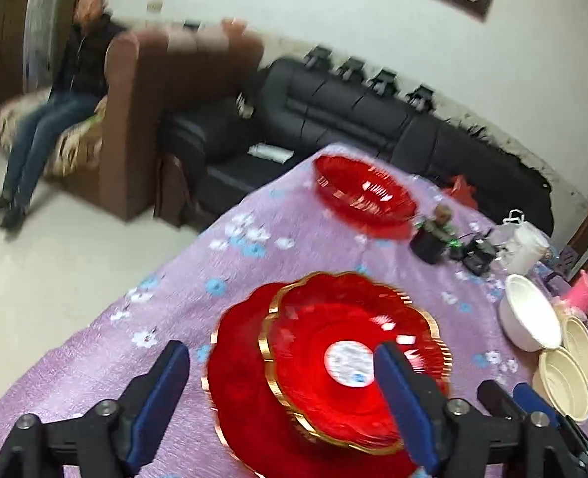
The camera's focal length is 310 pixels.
- Is the spot at <414, 340> further back in the scene than the spot at <474, 347>? Answer yes or no.
- No.
- Figure out whether the spot at <184, 273> or the stacked red plates located at <334, 376> is nearer the camera.
- The stacked red plates located at <334, 376>.
- Is the spot at <53, 274> or the spot at <303, 386> the nearer one?
- The spot at <303, 386>.
- Is the spot at <384, 120> less than 110 inches from the camera? Answer yes or no.
- Yes.
- The spot at <414, 340> from the stacked red plates located at <334, 376>, distance?
- 3 inches.
